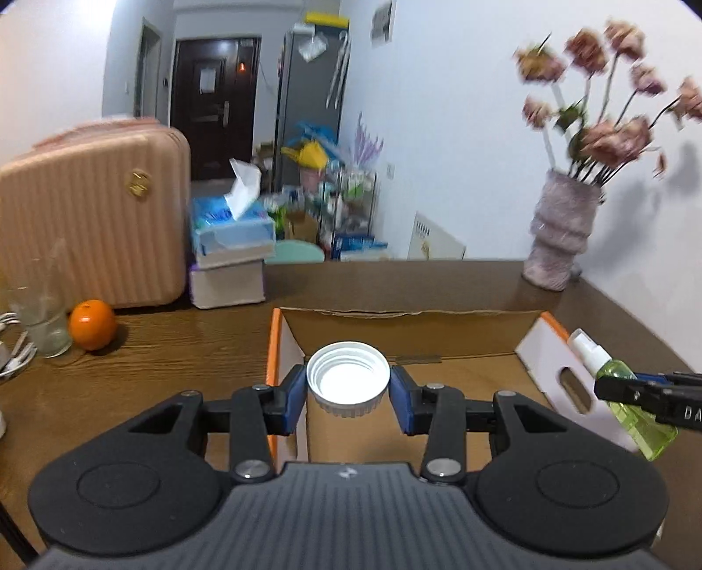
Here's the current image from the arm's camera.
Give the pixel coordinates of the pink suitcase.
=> (91, 219)
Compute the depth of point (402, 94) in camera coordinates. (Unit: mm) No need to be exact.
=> 1566 mm
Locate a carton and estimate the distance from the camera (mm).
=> (410, 336), 352 mm
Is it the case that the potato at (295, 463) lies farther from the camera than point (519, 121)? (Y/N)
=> no potato in view
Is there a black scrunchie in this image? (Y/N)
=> N
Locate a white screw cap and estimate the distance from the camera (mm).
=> (348, 378), 149 mm
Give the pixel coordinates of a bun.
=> not visible
